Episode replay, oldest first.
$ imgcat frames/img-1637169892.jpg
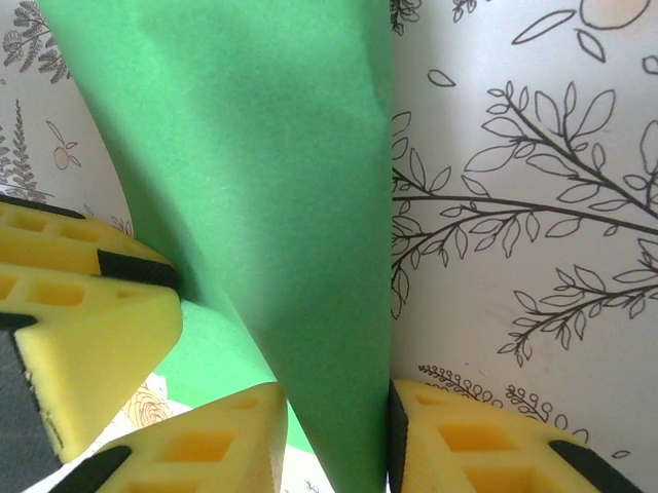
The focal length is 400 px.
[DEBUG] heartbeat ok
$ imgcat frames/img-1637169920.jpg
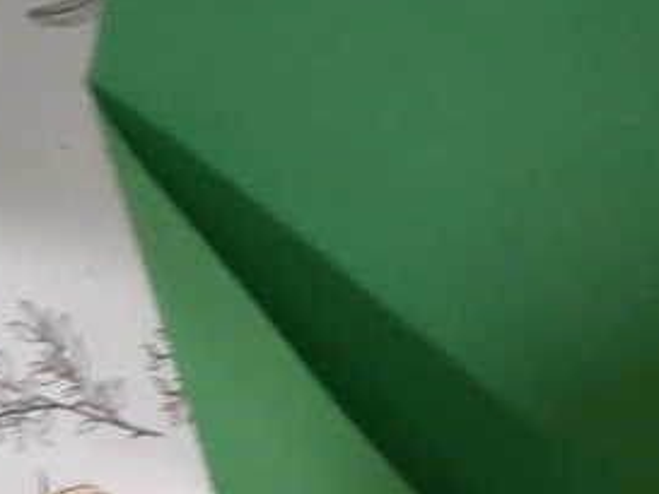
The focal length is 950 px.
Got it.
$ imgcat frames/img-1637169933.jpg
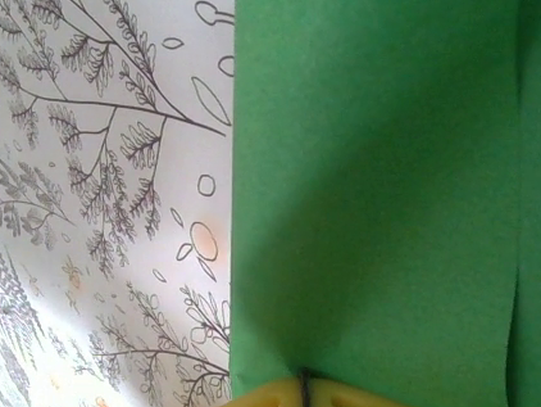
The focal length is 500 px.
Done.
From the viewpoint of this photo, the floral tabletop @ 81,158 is 13.9 cm away.
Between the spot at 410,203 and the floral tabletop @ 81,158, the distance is 10.3 cm.
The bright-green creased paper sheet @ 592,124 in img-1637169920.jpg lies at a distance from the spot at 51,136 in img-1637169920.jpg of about 8.3 cm.
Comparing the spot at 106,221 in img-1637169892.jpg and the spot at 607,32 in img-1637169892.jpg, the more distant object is the spot at 106,221 in img-1637169892.jpg.
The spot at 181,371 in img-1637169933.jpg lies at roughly 13.8 cm from the camera.
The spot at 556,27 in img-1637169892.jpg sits 6.6 cm from the camera.
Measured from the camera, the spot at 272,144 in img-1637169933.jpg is 7.7 cm away.
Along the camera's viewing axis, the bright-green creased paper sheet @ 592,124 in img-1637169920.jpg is 8.6 cm out.
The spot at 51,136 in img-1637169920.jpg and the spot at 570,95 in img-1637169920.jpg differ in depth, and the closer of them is the spot at 570,95 in img-1637169920.jpg.
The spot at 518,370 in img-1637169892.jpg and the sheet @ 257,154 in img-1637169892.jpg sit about 6.7 cm from each other.
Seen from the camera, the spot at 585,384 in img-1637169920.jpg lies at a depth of 8.7 cm.
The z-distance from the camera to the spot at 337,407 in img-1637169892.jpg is 8.3 cm.
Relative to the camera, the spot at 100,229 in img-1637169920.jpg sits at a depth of 13.7 cm.
